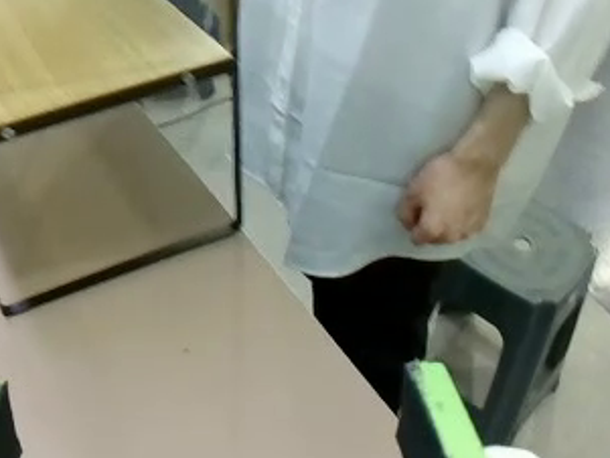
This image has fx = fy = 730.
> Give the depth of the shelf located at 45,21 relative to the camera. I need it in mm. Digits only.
531
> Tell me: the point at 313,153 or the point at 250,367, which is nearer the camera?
point at 250,367
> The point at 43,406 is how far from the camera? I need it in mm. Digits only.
461
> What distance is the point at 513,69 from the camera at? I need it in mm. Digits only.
555
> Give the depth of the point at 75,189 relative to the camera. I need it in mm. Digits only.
633
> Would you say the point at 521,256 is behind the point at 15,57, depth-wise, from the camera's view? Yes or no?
yes
